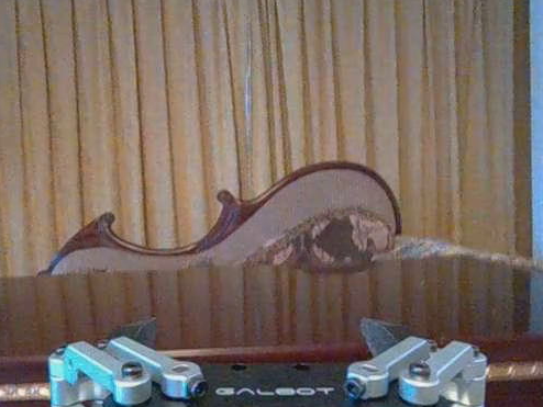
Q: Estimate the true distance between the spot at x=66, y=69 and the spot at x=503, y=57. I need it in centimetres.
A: 254.7 centimetres
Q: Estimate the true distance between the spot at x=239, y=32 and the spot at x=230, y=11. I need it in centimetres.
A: 12.9 centimetres
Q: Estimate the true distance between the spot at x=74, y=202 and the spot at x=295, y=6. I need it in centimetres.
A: 173.4 centimetres
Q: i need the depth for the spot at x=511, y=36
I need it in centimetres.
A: 264.6 centimetres
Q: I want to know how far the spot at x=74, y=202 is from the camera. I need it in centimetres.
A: 247.3 centimetres
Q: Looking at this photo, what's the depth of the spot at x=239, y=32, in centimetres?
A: 252.4 centimetres
